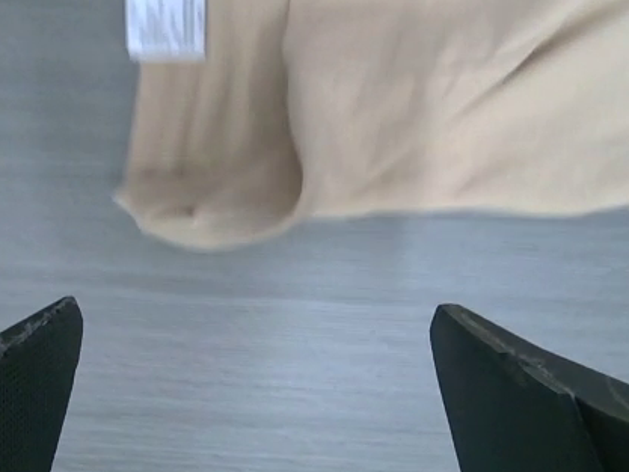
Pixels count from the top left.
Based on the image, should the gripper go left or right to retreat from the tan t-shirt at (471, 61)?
left
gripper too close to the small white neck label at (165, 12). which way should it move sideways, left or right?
right
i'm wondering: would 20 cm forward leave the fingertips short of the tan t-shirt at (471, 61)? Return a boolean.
false
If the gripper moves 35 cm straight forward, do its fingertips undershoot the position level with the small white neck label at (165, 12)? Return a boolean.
false
